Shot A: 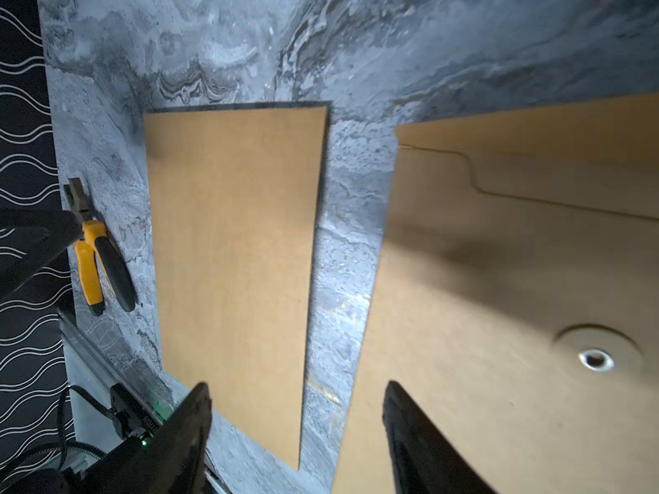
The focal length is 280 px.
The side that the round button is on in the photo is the right.
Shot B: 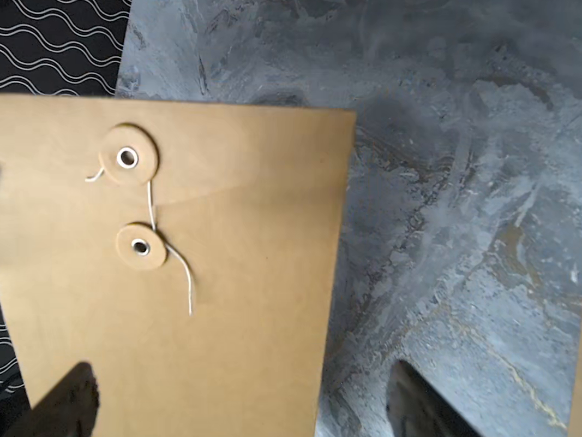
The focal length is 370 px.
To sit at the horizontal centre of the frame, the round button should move right.
